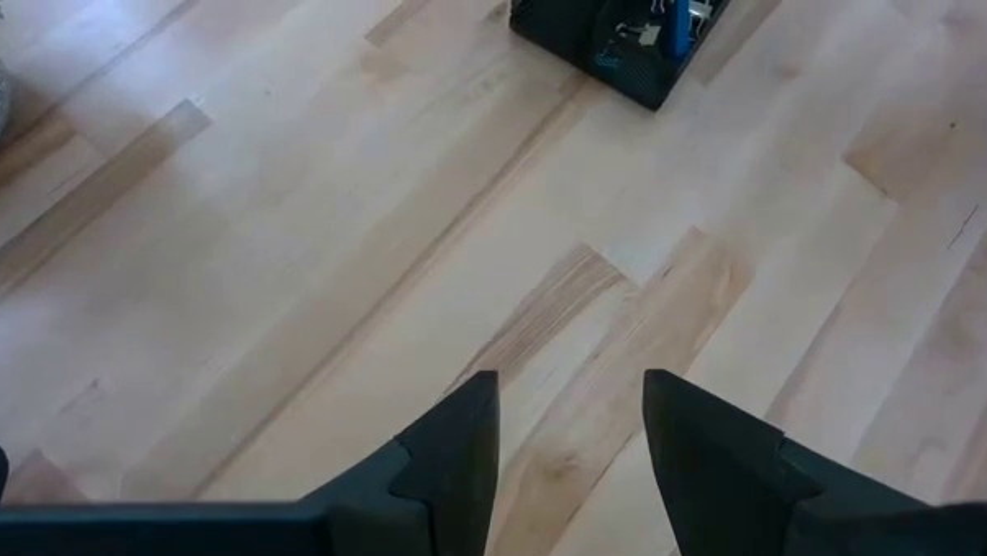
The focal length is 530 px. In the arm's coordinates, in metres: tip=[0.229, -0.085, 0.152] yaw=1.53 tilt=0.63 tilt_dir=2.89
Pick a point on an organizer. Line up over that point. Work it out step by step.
Organizer: at (627, 40)
Where the gripper would land: (498, 423)
Error right in the image ≈ 0.072 m
Error up in the image ≈ 0.221 m
Image right, in the arm's axes = (cos(yaw), sin(yaw)) = (cos(1.53), sin(1.53)) = (0.041, 0.999)
Image up, in the arm's axes = (-sin(yaw), cos(yaw)) = (-0.999, 0.041)
Move = error right * image right + error up * image up = 0.072 * (0.041, 0.999) + 0.221 * (-0.999, 0.041) = (-0.218, 0.081) m
Goal = tip + move = (0.229, -0.085) + (-0.218, 0.081) = (0.011, -0.004) m
Length of the move = sqrt((-0.218)^2 + 0.081^2) = 0.233 m
Lined up already (within 0.02 m)? 0.233 >= 0.02, so no
